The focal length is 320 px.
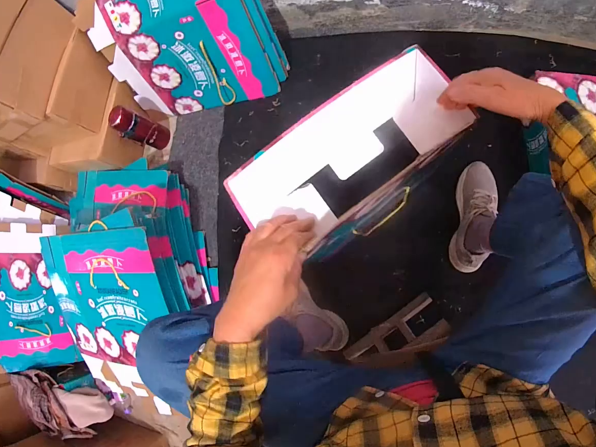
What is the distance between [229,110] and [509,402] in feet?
2.92

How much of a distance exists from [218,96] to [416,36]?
0.58m

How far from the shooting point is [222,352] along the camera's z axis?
29.6 cm

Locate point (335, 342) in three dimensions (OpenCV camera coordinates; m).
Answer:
(0.073, 0.265, 0.666)

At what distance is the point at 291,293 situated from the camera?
1.086 feet

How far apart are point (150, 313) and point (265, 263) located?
478mm

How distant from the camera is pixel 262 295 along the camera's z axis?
315 mm

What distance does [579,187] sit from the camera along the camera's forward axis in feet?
0.67

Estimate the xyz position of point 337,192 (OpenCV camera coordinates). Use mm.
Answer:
(51, -40, 399)

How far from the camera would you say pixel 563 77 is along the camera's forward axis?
47.9cm

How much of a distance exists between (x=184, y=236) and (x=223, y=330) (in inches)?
21.70

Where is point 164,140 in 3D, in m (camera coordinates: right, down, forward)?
(-0.425, -0.237, 0.894)

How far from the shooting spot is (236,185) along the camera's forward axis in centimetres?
42.3

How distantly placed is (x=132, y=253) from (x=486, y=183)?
0.79 meters

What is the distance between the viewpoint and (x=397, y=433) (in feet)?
0.84

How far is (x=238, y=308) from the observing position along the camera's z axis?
1.035 feet

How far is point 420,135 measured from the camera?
1.209ft

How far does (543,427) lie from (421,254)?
22.47 inches
